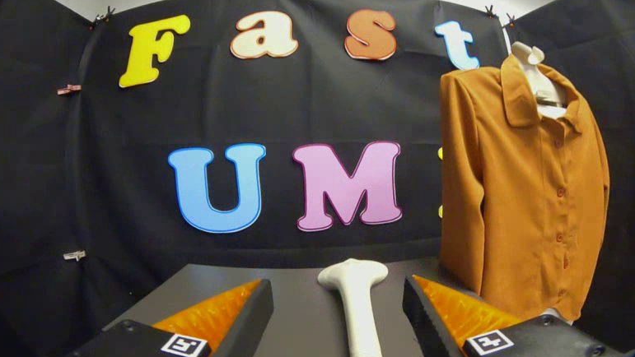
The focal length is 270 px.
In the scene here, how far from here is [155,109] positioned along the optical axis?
778mm

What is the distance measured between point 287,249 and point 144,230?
51.8cm

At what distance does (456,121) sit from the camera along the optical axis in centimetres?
36.2

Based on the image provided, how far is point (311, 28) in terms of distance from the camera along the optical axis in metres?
0.827

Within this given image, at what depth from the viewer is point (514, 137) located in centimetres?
34.4

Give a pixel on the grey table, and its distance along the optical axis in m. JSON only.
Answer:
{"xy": [308, 322], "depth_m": 0.316}

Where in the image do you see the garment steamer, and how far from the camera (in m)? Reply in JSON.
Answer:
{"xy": [356, 309], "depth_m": 0.303}

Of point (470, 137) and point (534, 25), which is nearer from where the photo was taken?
point (470, 137)

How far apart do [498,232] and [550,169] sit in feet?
0.555

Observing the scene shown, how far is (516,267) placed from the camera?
0.321 m

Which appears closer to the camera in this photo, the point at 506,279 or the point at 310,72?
the point at 506,279

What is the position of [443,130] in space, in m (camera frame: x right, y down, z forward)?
(0.203, -0.089, 0.397)

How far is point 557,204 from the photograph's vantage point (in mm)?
332

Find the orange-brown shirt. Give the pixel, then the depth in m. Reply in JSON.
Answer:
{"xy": [522, 190], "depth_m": 0.337}

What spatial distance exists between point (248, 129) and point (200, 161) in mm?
195

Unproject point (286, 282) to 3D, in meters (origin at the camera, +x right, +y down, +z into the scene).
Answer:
(-0.057, 0.207, 0.435)

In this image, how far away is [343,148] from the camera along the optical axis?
0.851 metres

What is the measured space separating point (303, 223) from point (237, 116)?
443 millimetres

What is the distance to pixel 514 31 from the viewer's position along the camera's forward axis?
0.890 meters

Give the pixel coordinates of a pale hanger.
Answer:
(539, 76)
